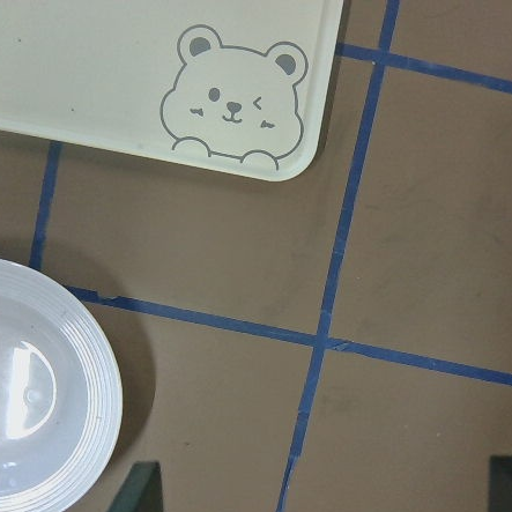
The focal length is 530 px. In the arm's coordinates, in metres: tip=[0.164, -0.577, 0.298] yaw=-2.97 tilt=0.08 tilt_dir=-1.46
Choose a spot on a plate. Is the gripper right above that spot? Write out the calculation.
Plate: pixel (16, 398)
Going straight down, the gripper lands at: (296, 340)
Gap right in the image ≈ -0.234 m
Gap up in the image ≈ -0.042 m
Image right, in the arm's axes = (cos(yaw), sin(yaw)) = (cos(-2.97), sin(-2.97)) = (-0.985, -0.171)
Image up, in the arm's axes = (-sin(yaw), cos(yaw)) = (0.171, -0.985)
Move = gap right × image right + gap up × image up = -0.234 × (-0.985, -0.171) + (-0.042) × (0.171, -0.985) = (0.223, 0.081) m
New position = tip + move = (0.164, -0.577) + (0.223, 0.081) = (0.387, -0.496) m
Distance to move = √(0.223² + 0.081²) = 0.237 m
Lined up (within 0.02 m)? 0.237 ≥ 0.02, so no
